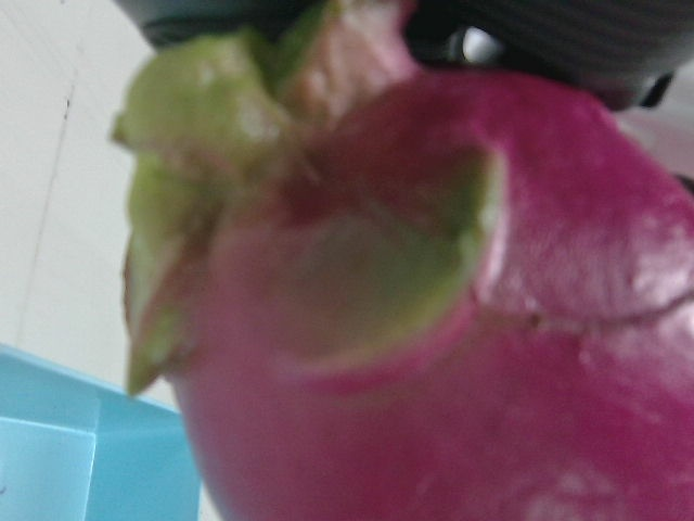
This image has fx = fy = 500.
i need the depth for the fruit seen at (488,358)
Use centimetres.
It's roughly 6.4 centimetres from the lens.
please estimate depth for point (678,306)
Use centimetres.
About 6.5 centimetres from the camera.
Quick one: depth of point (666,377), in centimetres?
Close to 6.4 centimetres.
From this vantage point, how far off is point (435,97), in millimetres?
I'd say 70 millimetres.
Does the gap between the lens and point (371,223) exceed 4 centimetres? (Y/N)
Y
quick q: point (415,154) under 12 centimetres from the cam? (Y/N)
Y
